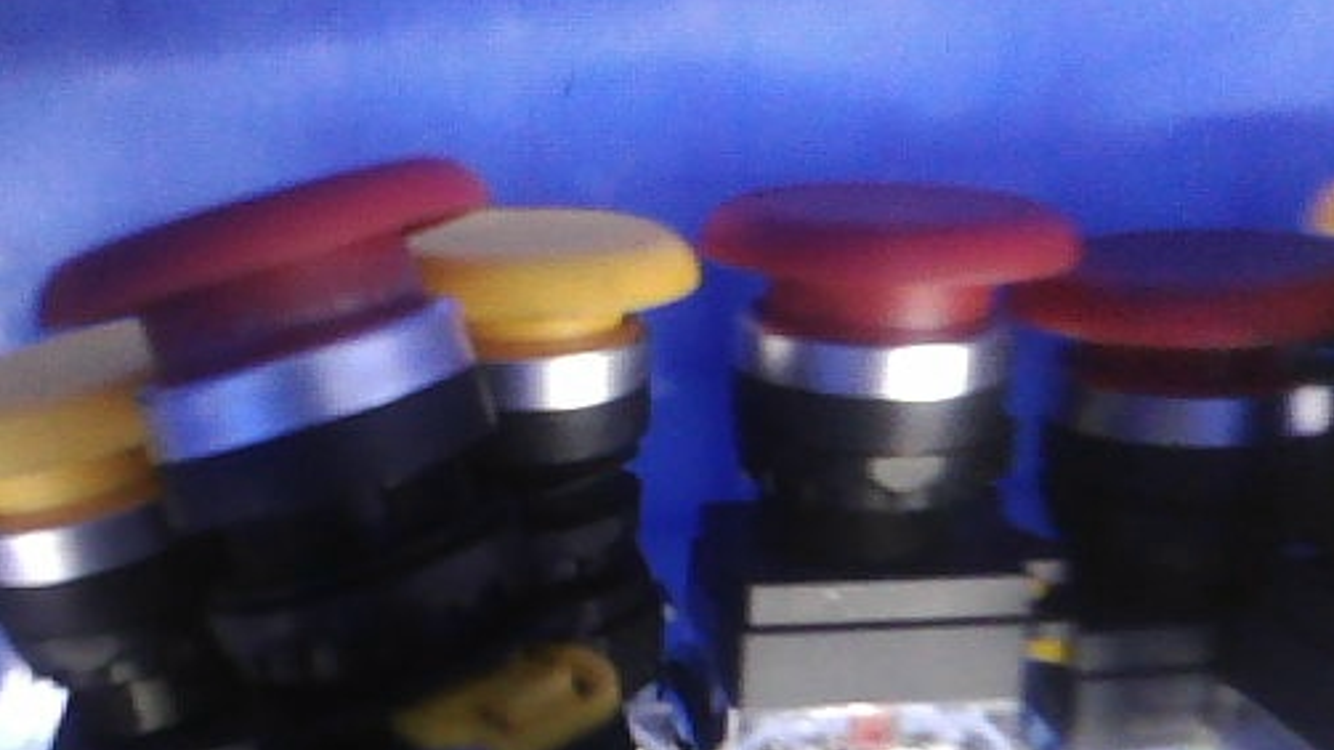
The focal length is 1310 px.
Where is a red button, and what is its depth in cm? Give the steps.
Position in the image: (875, 261)
Opposite edges: (718, 263), (1072, 263)
Apparent span = 1072 − 718 = 354 px
True span ≈ 3.4 cm
Distance = focal length × true span / apparent span = 1310 × 3.4 / 354 = 12.6 cm
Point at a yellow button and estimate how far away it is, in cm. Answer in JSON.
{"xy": [546, 280], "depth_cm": 12.3}
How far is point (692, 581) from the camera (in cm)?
15.9
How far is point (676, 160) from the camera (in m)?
0.152
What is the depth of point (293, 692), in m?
0.107
